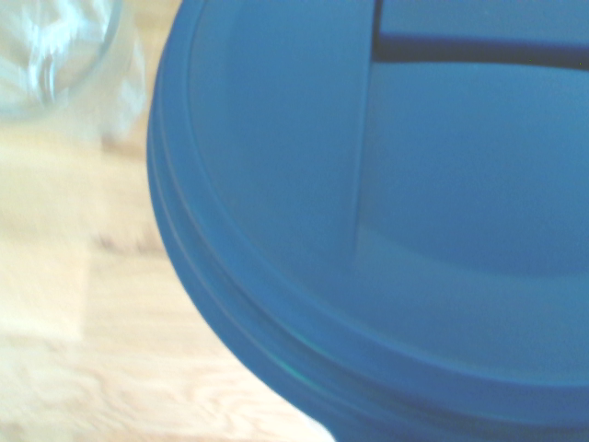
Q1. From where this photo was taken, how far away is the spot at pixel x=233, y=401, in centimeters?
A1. 35.8 cm

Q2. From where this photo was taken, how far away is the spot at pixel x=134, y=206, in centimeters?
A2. 34.6 cm

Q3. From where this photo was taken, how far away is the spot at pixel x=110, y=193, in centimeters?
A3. 34.5 cm

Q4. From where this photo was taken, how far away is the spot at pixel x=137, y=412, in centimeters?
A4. 35.0 cm

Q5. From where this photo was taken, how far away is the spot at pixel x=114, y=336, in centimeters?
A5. 34.7 cm

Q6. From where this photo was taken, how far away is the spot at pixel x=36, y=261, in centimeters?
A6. 34.0 cm

